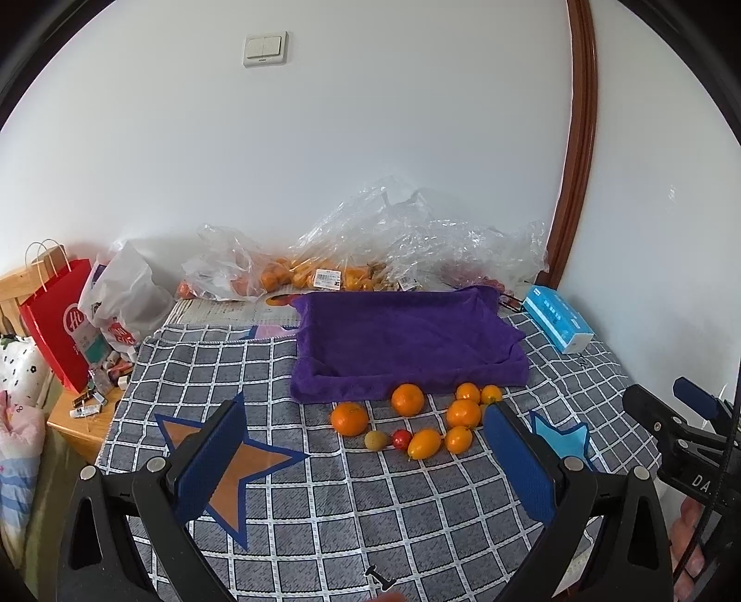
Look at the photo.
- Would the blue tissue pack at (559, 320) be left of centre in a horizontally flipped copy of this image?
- Yes.
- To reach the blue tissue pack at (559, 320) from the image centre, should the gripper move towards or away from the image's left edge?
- Away from.
